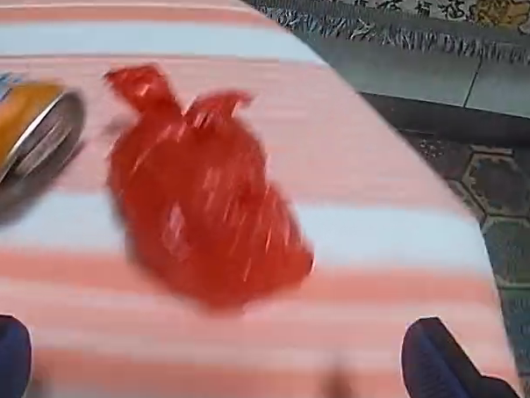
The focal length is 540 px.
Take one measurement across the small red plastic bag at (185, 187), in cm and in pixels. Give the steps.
Real size ≈ 5.3 cm
Endpoints: (119, 215), (265, 154)
Apparent size = √((265 − 119)² + (215 − 154)²) = 158 px
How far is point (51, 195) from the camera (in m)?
0.205
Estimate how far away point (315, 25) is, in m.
0.676
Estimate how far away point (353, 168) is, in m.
0.213
